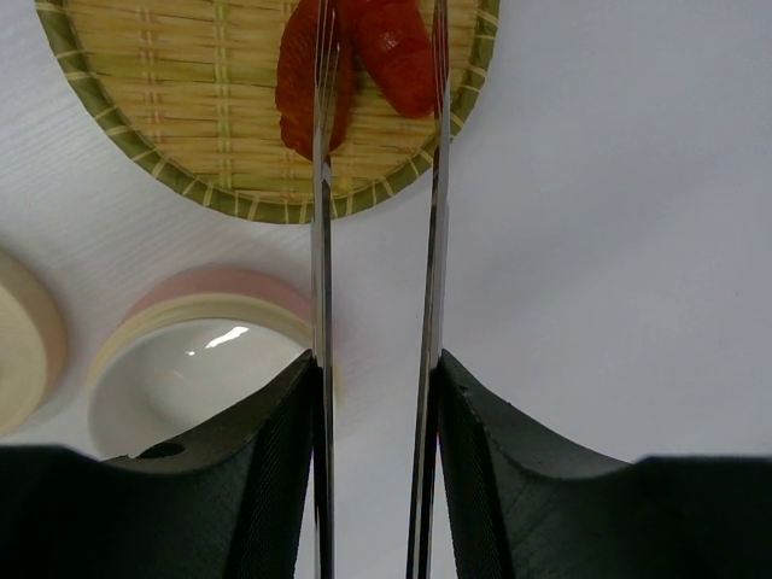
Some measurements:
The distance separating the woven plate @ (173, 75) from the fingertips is 14.7 cm.
